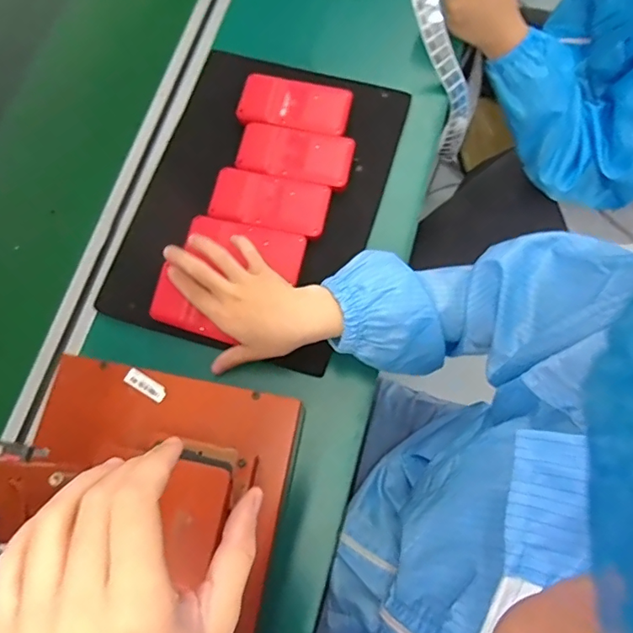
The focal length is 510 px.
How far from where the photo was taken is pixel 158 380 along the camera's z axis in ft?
1.47

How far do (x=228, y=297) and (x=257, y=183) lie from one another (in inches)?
5.94

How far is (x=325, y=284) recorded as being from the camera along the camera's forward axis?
0.45 metres

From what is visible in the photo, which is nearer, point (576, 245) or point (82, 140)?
point (576, 245)

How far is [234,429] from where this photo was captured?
42.8 cm

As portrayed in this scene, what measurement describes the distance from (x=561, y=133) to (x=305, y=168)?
0.34 meters

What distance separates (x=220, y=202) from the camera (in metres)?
0.53

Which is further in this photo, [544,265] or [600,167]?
[600,167]

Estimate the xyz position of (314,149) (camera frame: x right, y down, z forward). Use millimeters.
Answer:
(-2, -183, 554)

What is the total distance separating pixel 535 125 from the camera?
0.64m

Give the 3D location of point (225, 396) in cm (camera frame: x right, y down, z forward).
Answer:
(-7.9, 6.9, 43.7)

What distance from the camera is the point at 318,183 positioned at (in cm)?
54.4

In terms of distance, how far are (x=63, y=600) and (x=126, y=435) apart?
0.25m

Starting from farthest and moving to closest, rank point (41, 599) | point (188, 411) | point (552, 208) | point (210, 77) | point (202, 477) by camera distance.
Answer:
point (552, 208), point (210, 77), point (188, 411), point (202, 477), point (41, 599)

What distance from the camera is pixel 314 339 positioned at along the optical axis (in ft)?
1.46

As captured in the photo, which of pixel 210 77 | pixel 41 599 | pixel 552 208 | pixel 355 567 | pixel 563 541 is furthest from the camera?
pixel 552 208

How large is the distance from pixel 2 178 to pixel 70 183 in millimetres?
83

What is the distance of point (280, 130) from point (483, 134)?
51.4 centimetres

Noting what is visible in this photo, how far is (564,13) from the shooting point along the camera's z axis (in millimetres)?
740

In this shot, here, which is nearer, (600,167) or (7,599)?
(7,599)

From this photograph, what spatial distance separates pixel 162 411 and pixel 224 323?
9.3cm

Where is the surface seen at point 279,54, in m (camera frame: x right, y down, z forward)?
(-0.045, -0.318, 0.616)

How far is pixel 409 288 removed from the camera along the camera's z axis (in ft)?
1.41
